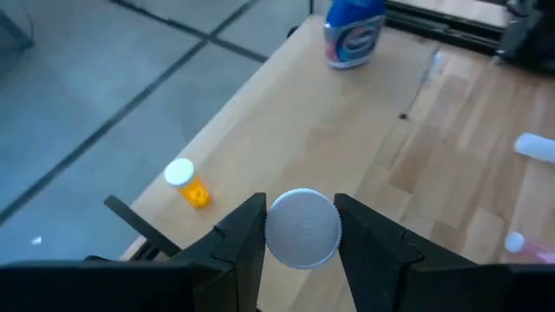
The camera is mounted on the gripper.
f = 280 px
Q: How wide does the hand have to open to take the white-capped orange bottle? No need to be exact.
A: roughly 1 inch
